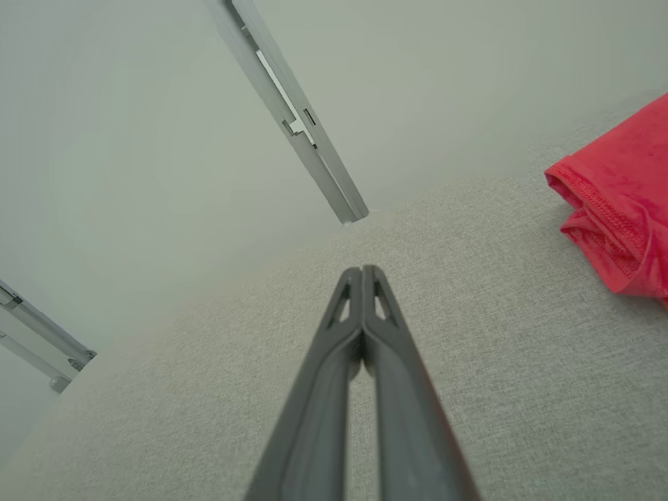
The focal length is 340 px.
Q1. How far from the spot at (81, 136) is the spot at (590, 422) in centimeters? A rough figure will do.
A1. roughly 98 cm

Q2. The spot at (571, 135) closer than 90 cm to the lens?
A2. yep

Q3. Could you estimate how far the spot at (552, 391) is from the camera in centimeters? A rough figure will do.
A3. roughly 18 cm

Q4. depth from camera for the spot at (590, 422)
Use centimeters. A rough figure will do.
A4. roughly 16 cm

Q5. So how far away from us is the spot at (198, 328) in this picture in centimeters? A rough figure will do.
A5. roughly 46 cm

